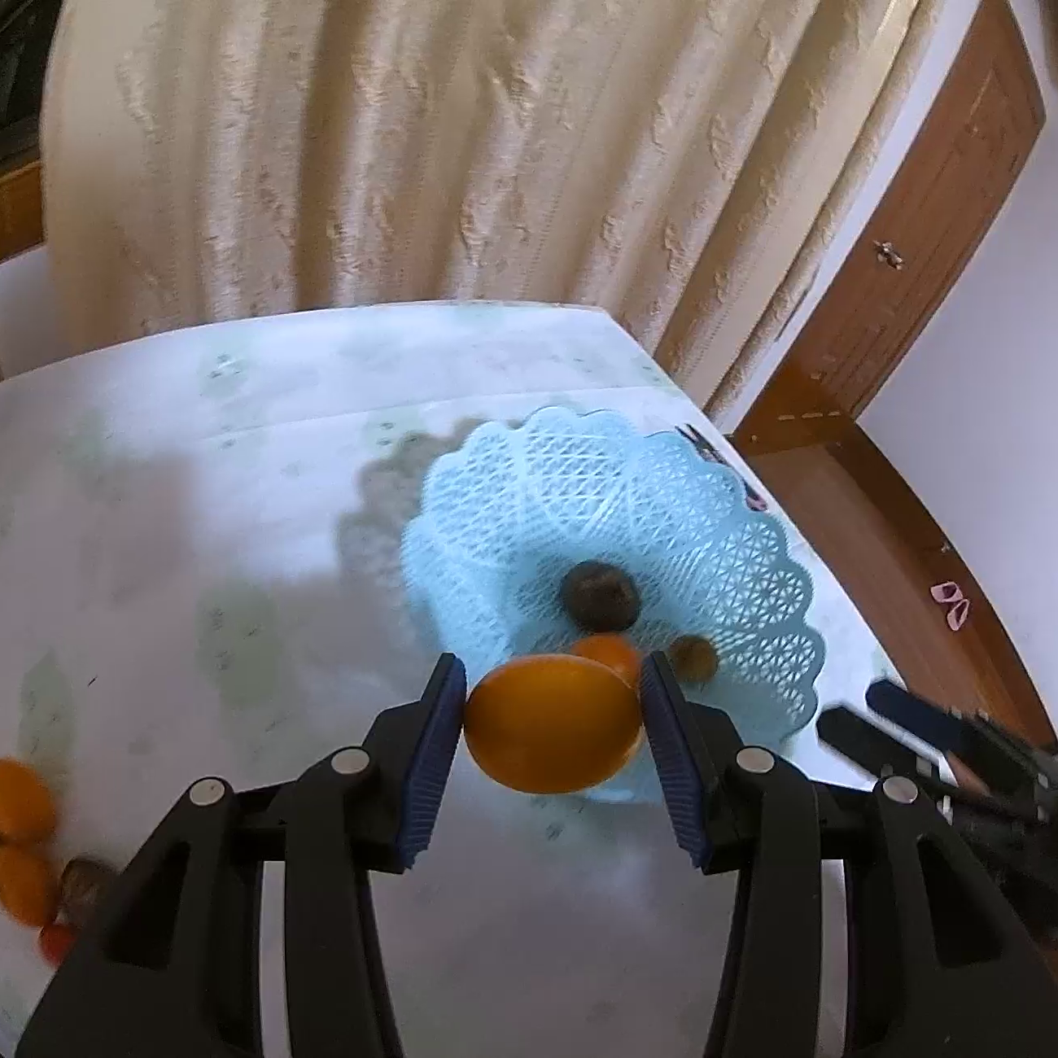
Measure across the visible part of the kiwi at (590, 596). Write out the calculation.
Real size ~ 4.0 cm
Edges: (560, 596), (640, 596)
Apparent size = 640 - 560 = 80 px
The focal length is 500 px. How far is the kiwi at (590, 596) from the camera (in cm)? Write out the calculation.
Depth = focal length * real size / apparent size = 500 * 4.0 / 80 = 25.0 cm
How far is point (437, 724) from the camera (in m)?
0.090
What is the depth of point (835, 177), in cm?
58.9
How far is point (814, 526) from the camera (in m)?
1.729
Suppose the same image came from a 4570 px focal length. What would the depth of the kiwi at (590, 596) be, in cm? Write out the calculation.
Depth = focal length * real size / apparent size = 4570 * 4.0 / 80 = 228.5 cm
